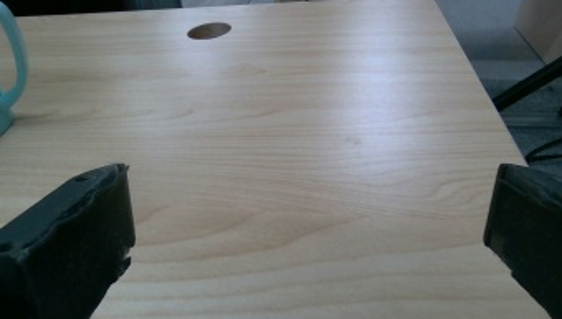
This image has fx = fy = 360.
[INFO] the surface at 457,142/the surface at 70,281 closer to camera: surface at 70,281
[INFO] measured depth of the surface at 171,17 (centimetres): 44.6
[INFO] camera-to-surface at 238,293 distance (centimetres): 15.6
[INFO] depth to the surface at 162,47 (centimetres): 37.4
[INFO] sensor-to-surface at 471,35 distance (centimetres): 179.7
[INFO] depth of the surface at 238,66 (centimetres): 32.2
[INFO] true distance the surface at 457,142 to the surface at 162,47 (centimetres): 29.9
